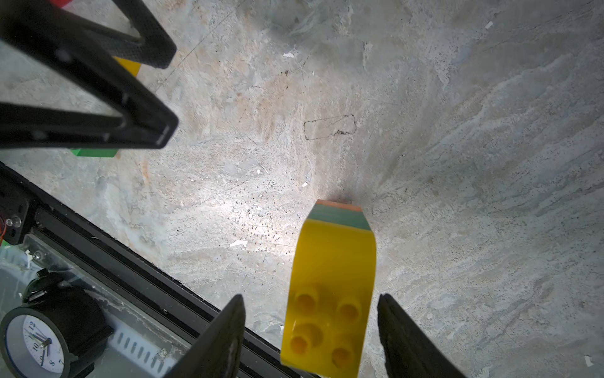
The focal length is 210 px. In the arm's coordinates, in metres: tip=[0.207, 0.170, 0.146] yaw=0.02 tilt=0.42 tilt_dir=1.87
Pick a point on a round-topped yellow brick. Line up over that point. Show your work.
Round-topped yellow brick: at (331, 278)
Where the gripper would land: (308, 308)
Gap right in the image ~ 0.009 m
Gap up in the image ~ 0.017 m
Image right, in the arm's axes = (cos(yaw), sin(yaw)) = (cos(0.02), sin(0.02)) = (1.000, 0.020)
Image up, in the arm's axes = (-sin(yaw), cos(yaw)) = (-0.020, 1.000)
Move = gap right * image right + gap up * image up = 0.009 * (1.000, 0.020) + 0.017 * (-0.020, 1.000) = (0.009, 0.017) m
New position = tip + move = (0.207, 0.170) + (0.009, 0.017) = (0.216, 0.187) m
Length of the move = sqrt(0.009**2 + 0.017**2) = 0.019 m
Already lined up (within 0.02 m)? 0.019 < 0.02, so yes
